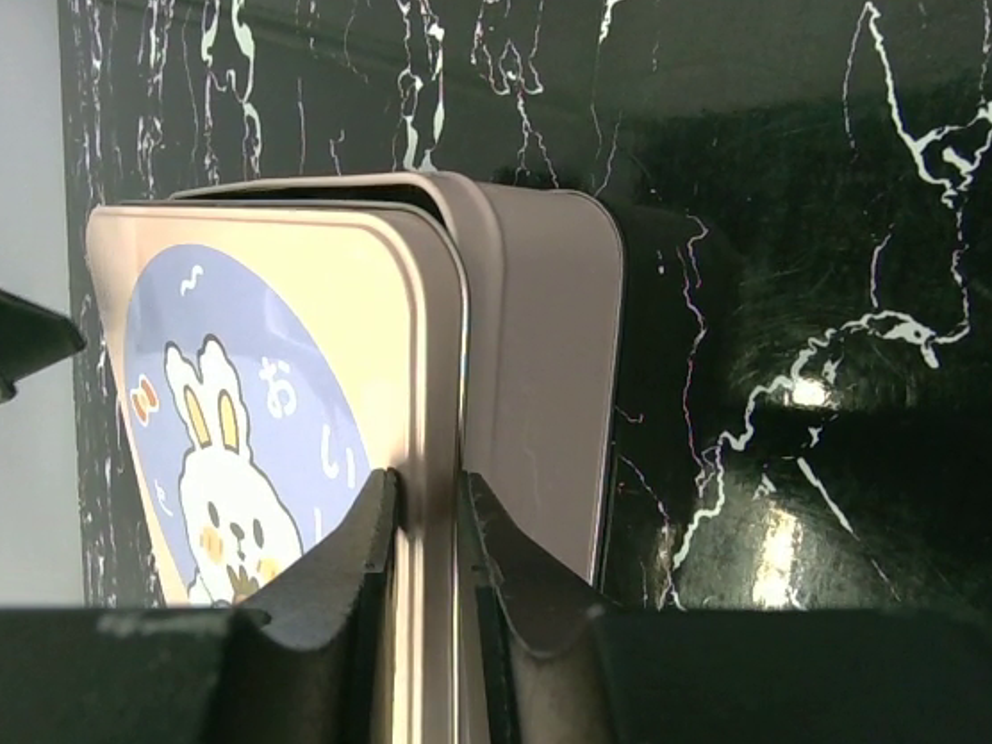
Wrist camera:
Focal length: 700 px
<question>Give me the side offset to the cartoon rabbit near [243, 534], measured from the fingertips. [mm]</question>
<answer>59 left</answer>
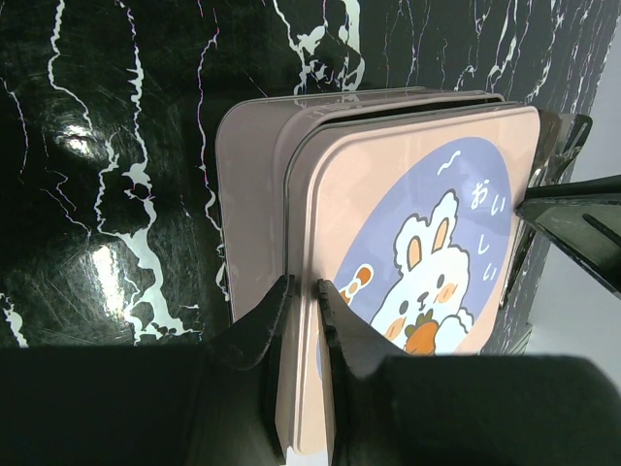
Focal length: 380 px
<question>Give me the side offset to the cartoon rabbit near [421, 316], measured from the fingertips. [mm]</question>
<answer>67 right</answer>
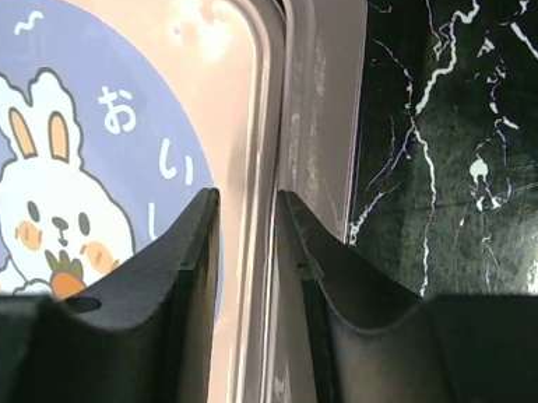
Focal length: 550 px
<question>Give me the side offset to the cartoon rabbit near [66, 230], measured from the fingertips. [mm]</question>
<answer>72 left</answer>
